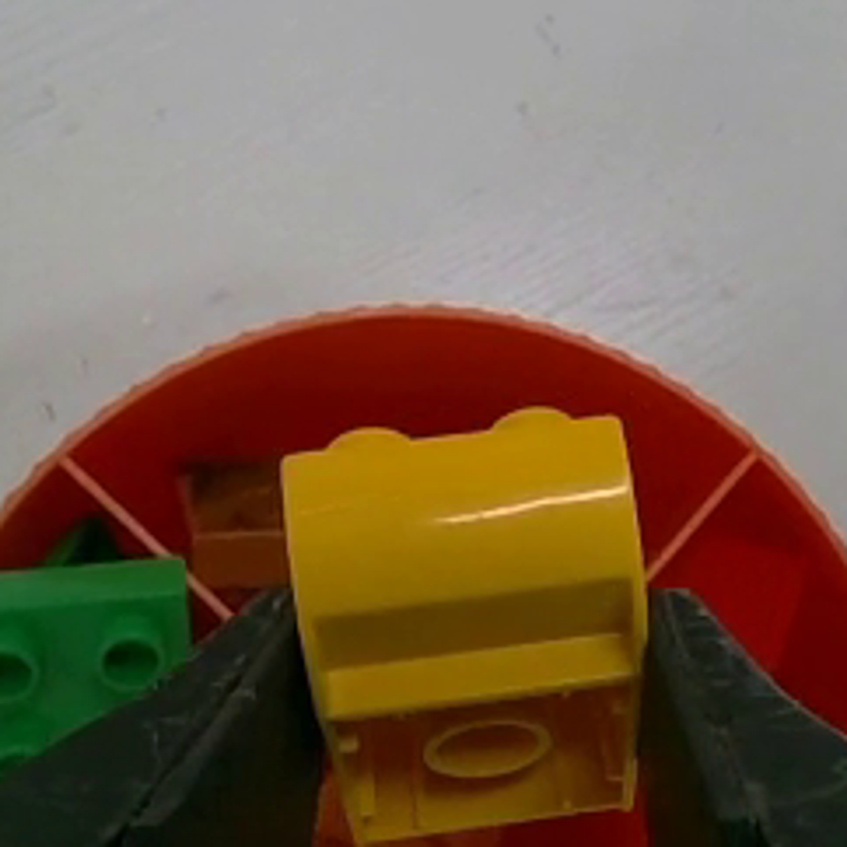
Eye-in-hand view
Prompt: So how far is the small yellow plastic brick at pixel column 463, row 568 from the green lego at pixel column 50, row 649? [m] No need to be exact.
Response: 0.08 m.

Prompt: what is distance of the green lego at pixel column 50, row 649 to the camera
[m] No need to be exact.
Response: 0.18 m.

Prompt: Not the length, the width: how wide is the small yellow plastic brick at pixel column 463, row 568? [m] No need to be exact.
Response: 0.03 m.

